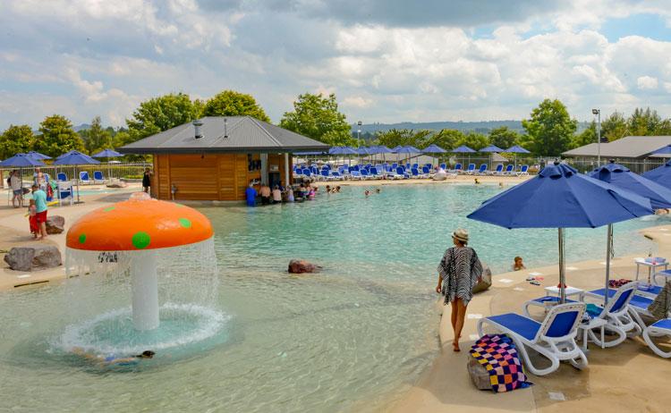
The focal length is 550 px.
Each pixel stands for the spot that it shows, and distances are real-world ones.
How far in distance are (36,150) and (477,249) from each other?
53982 millimetres

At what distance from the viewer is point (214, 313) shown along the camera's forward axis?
9.38 m

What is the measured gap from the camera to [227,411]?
19.5 ft

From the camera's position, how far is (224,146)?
24.4 meters

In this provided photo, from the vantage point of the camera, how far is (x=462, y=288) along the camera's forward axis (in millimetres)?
6980

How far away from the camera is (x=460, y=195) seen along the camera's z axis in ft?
96.9

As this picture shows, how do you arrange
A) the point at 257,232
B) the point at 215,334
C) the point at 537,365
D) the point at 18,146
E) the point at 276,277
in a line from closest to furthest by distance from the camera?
1. the point at 537,365
2. the point at 215,334
3. the point at 276,277
4. the point at 257,232
5. the point at 18,146

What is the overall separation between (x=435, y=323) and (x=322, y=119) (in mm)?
47526

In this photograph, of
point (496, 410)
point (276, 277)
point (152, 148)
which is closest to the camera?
point (496, 410)

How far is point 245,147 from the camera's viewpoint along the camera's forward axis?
24438mm

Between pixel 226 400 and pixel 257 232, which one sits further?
pixel 257 232

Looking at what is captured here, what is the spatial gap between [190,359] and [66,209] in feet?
57.5

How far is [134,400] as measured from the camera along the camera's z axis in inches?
246

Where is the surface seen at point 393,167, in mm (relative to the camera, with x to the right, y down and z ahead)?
(4496, -3032, 42969)

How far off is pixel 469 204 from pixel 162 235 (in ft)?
65.9

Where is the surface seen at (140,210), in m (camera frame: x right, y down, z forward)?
(-2.64, 0.05, 7.44)

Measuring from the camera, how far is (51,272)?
478 inches

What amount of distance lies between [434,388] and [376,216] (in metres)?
15.4

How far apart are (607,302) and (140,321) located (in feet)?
21.8

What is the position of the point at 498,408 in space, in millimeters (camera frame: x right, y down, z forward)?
(1616, 2005, 5457)

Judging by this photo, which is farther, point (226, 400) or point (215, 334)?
point (215, 334)

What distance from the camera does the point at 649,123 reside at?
74.6m

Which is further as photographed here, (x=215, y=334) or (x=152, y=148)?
(x=152, y=148)
